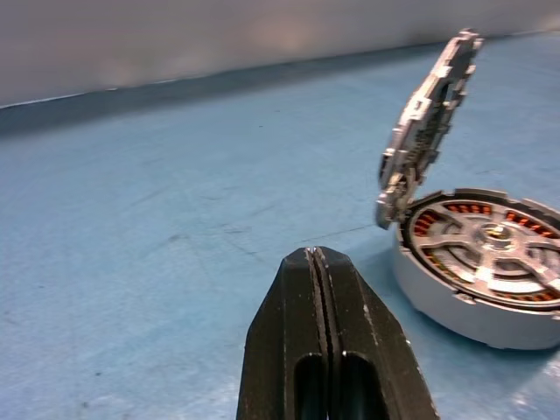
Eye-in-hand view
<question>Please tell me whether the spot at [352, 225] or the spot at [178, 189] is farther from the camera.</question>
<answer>the spot at [178, 189]</answer>
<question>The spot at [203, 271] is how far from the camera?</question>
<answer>0.229 m</answer>
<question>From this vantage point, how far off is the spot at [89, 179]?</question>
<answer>0.333 m</answer>
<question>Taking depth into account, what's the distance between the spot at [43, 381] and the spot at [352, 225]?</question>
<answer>0.209 m</answer>
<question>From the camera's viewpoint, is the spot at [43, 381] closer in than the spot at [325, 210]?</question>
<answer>yep</answer>
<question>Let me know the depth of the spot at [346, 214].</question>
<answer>0.269 m</answer>
